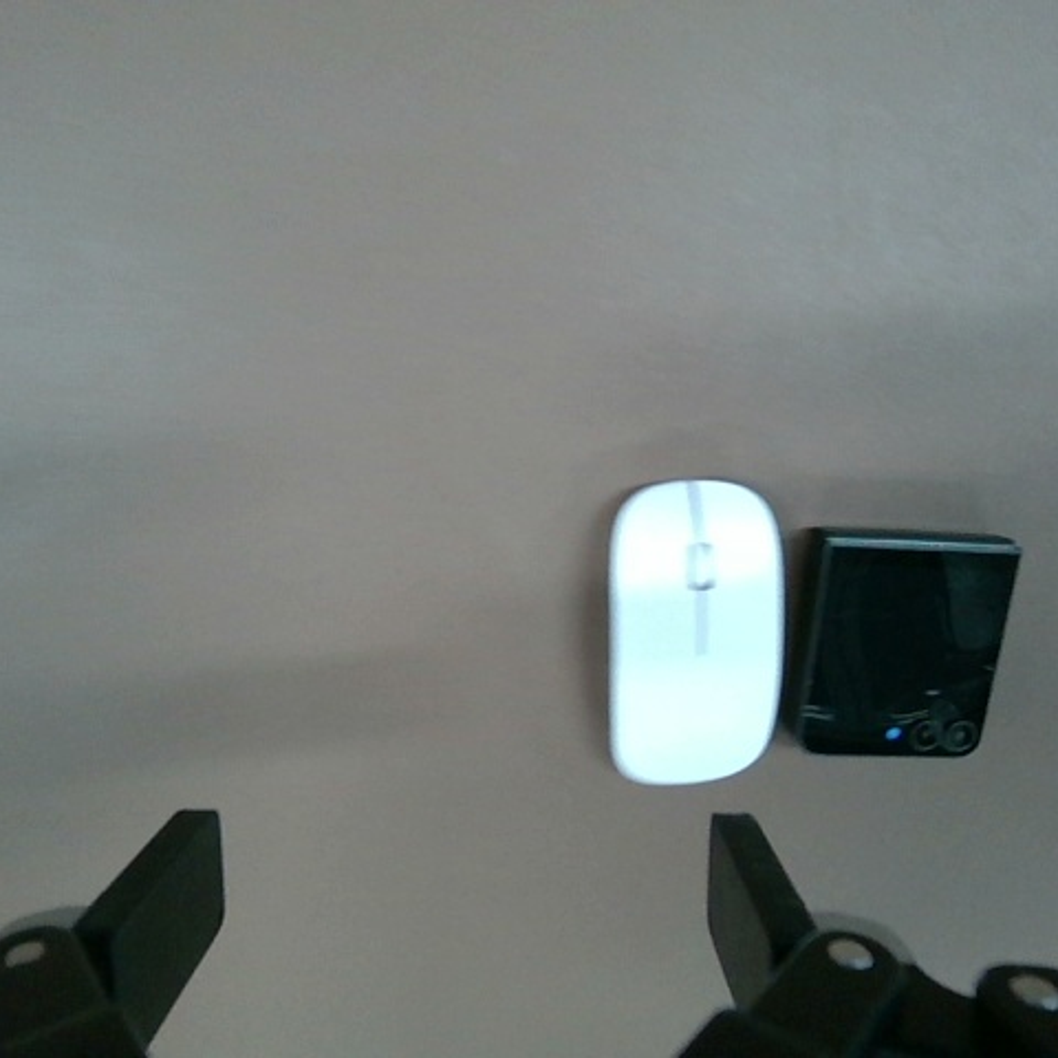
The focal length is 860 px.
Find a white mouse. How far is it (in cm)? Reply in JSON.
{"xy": [695, 549], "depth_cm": 28.1}
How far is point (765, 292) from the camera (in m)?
0.285
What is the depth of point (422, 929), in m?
0.331
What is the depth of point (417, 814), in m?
0.320
